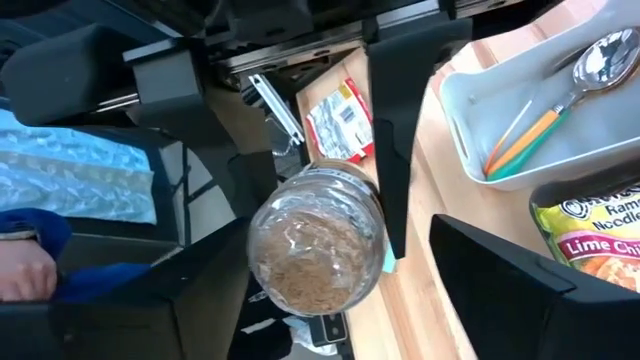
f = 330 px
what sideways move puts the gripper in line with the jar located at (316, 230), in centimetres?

1.1 to the left

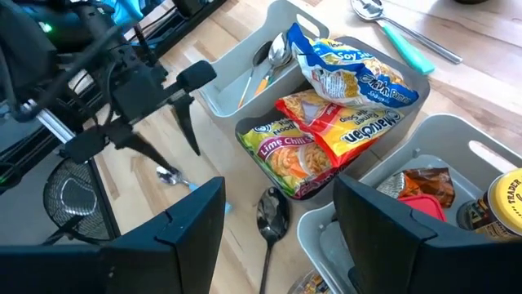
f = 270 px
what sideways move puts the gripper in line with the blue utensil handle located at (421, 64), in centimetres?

21.0 to the right

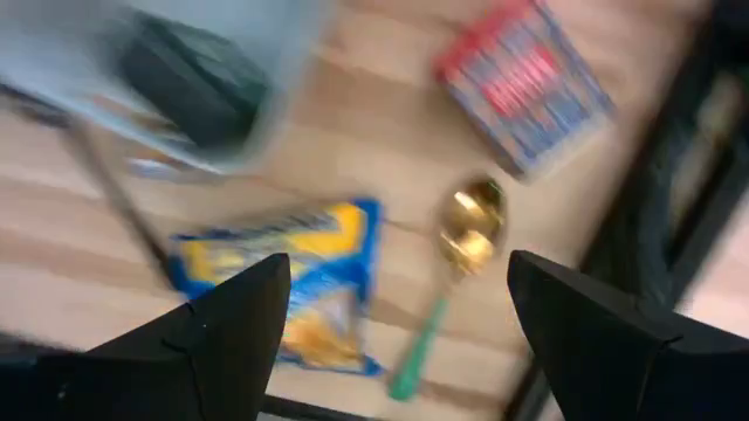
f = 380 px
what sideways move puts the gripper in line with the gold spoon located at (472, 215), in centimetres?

5.9 to the right

